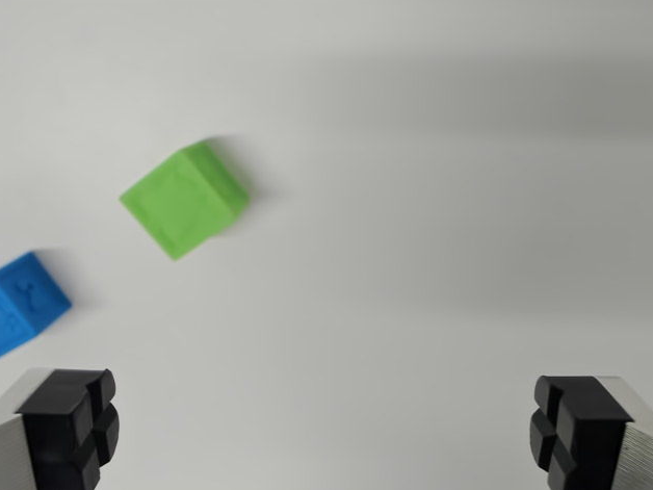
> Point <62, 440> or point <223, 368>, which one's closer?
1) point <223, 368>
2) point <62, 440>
2
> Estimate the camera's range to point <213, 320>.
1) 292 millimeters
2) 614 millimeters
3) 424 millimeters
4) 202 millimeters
3
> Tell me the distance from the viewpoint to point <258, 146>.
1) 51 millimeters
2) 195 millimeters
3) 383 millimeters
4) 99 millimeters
3
